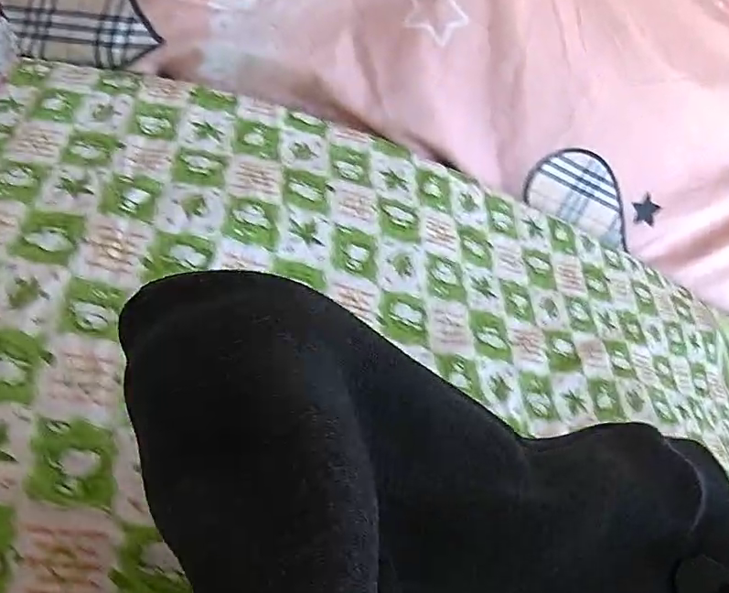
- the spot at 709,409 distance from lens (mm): 548
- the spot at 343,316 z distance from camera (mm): 151
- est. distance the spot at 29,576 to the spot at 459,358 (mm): 316
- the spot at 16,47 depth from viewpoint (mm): 401
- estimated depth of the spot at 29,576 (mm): 161
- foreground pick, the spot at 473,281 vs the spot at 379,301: spot at 379,301
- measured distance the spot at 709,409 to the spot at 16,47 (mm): 784
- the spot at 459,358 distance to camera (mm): 406
